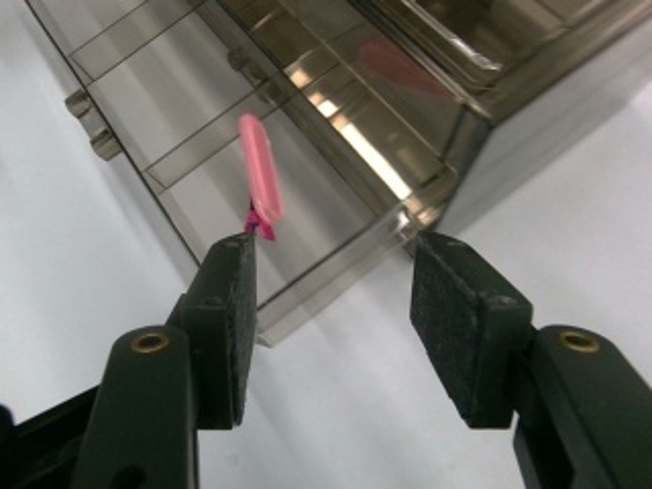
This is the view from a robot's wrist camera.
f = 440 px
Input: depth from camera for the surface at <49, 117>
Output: approximately 233 millimeters
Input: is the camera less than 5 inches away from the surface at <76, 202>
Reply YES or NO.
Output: NO
